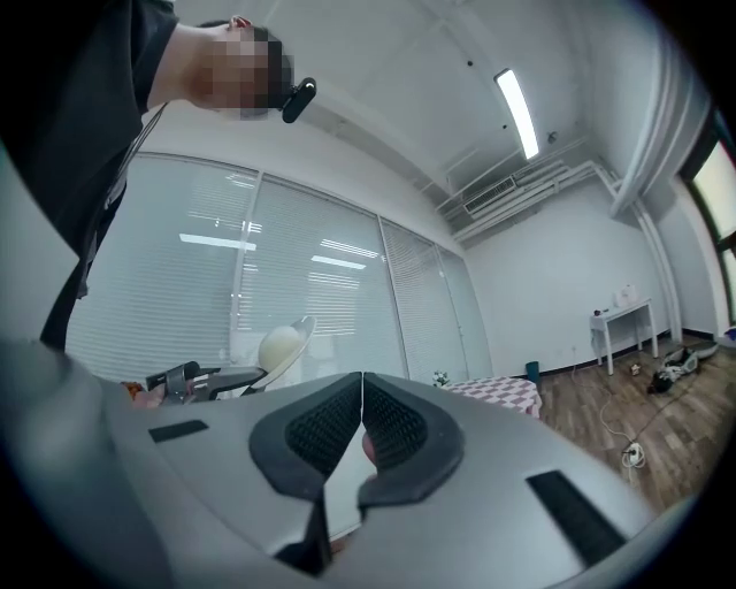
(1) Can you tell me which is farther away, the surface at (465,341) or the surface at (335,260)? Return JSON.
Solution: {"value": "surface at (465,341)"}
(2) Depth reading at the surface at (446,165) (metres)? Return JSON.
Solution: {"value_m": 2.21}
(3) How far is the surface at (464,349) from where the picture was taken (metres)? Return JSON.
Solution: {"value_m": 1.93}
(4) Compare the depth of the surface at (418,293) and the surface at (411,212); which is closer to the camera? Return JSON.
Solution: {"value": "surface at (418,293)"}
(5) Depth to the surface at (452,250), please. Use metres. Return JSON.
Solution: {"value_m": 2.76}
